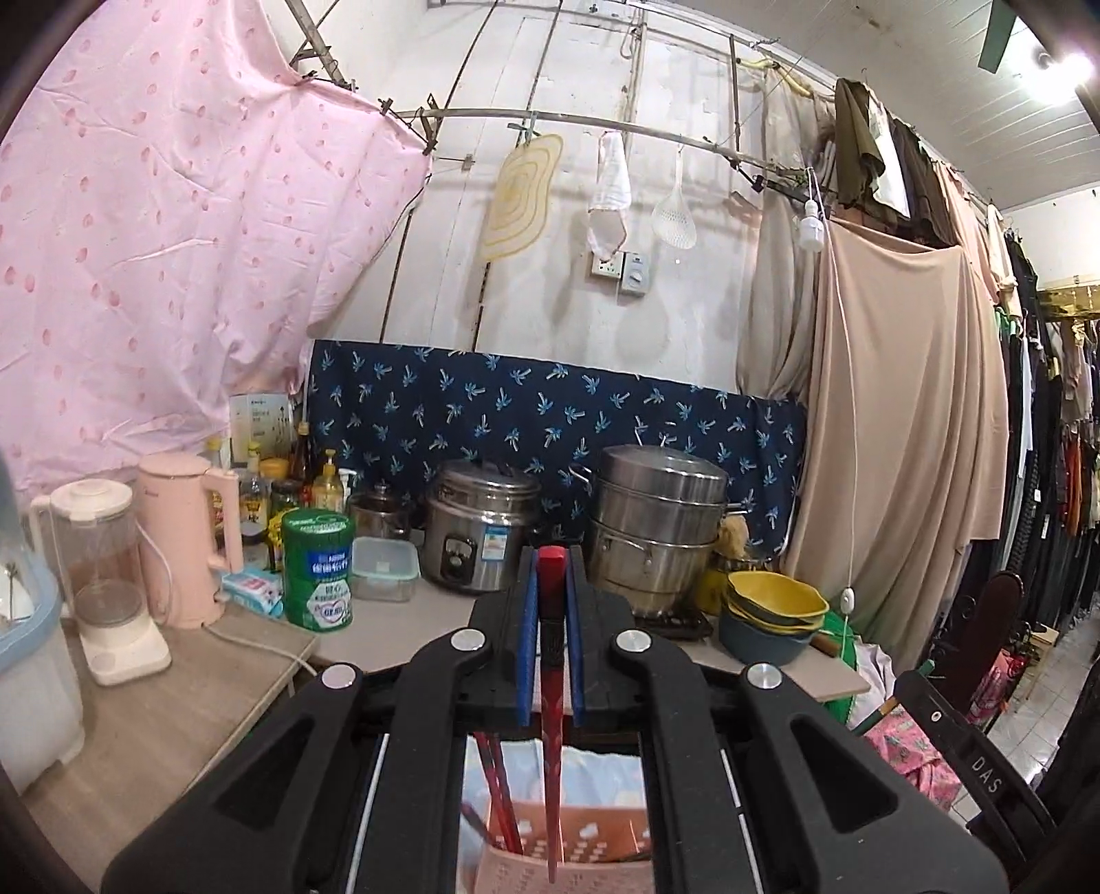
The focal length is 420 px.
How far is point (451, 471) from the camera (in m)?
0.851
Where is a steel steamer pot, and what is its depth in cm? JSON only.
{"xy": [658, 500], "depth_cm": 74.5}
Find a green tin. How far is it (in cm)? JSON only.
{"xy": [318, 538], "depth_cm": 56.2}
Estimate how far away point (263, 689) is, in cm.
37.7
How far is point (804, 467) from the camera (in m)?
1.027
